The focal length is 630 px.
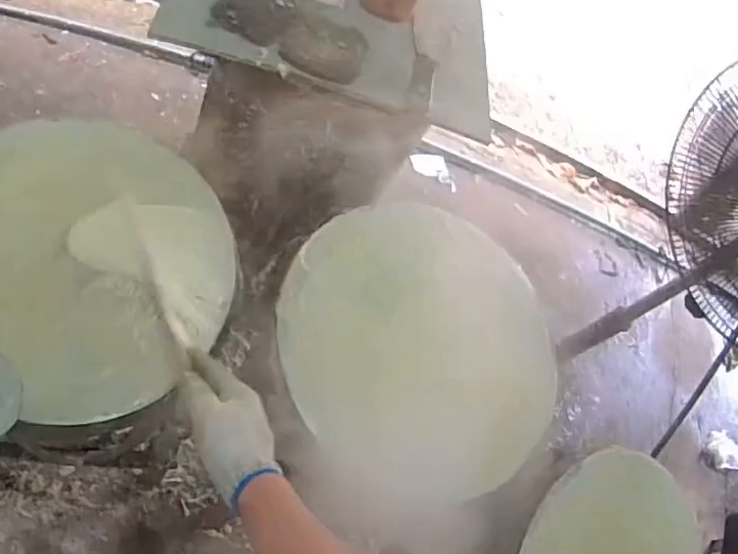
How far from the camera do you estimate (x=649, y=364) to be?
2180 millimetres

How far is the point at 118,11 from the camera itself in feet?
6.22

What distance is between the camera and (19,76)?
164.0cm

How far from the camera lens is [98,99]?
1667 mm

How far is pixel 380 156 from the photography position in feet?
2.93

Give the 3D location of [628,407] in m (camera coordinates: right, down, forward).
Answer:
(0.921, 0.434, 2.018)

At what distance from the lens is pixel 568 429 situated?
72.44 inches

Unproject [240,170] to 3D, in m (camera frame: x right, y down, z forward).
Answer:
(-0.202, -0.171, 0.979)

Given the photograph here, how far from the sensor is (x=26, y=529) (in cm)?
115.1

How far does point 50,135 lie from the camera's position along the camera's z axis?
0.66m

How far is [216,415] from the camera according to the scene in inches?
22.09

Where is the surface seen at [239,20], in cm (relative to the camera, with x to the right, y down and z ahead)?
(-15.6, -33.5, 76.1)
